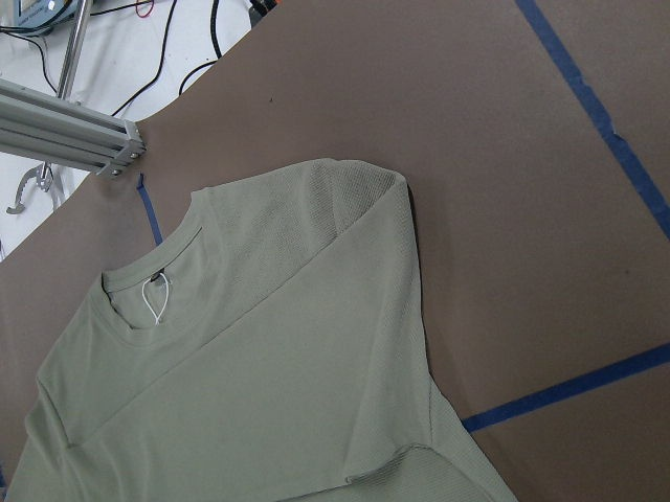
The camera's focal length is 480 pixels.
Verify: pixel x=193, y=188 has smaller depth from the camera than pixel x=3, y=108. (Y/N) N
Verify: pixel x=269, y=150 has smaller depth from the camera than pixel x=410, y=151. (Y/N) N
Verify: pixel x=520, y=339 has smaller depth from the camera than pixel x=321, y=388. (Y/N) Y
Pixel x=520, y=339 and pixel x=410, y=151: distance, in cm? 16.2 cm
